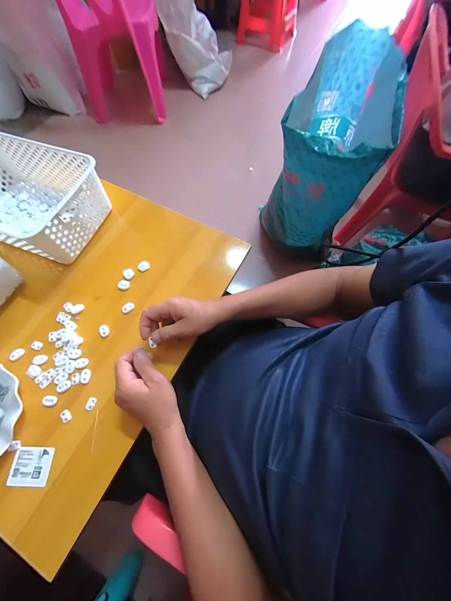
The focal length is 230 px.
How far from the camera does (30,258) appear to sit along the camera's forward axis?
1.559 feet

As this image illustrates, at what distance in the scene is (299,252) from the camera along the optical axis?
1.035 metres

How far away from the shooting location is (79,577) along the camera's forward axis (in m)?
0.641

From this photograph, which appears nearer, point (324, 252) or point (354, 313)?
point (354, 313)

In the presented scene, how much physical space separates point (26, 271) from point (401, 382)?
62.8 cm

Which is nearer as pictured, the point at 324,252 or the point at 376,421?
the point at 376,421

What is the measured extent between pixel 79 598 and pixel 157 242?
37.89 inches

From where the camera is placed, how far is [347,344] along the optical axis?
24.0 centimetres

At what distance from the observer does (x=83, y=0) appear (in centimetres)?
116.0

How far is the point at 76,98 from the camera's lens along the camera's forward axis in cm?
144.2

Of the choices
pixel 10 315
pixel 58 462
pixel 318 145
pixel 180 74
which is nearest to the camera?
pixel 58 462

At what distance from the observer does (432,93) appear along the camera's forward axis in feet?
1.839

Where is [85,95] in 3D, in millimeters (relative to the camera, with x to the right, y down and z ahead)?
(-905, -1322, 1457)

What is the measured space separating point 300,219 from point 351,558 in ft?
2.500

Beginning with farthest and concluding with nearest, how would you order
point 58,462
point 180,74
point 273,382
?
point 180,74
point 58,462
point 273,382

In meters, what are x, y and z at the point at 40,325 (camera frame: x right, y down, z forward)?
(-0.351, 0.046, 0.428)

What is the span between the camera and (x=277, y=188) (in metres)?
0.864

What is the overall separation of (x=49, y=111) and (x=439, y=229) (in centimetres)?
230.3

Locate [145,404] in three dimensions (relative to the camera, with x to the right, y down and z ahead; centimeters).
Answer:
(-10.7, 13.9, 30.4)

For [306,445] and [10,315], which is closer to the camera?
[306,445]

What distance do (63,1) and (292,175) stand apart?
1.667m

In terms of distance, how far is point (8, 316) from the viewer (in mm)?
433

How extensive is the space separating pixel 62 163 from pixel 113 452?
1.859 ft
